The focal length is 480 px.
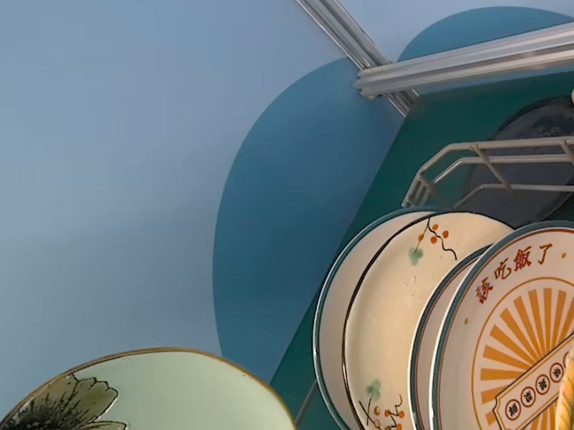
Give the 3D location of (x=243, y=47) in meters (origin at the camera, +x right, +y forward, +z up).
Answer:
(-0.052, 0.765, 0.227)

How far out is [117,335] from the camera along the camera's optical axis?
0.717m

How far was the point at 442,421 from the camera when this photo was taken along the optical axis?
255 mm

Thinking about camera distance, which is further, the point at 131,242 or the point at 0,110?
the point at 131,242

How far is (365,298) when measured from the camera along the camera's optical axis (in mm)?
356

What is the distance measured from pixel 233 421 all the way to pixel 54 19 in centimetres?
52.7

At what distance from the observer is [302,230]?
2.686ft

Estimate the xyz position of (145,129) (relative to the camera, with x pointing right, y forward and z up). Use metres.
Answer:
(-0.174, 0.718, 0.102)

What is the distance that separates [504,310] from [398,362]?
9.7 cm

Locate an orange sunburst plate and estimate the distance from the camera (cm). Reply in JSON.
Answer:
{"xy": [524, 385], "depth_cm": 28.2}

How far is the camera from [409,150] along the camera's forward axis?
0.771 meters

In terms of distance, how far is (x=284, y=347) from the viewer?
817 millimetres

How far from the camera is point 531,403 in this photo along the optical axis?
0.281m

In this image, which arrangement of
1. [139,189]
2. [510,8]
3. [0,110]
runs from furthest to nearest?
1. [139,189]
2. [0,110]
3. [510,8]

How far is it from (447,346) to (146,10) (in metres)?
0.606

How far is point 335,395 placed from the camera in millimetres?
356

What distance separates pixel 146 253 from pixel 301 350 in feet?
0.821
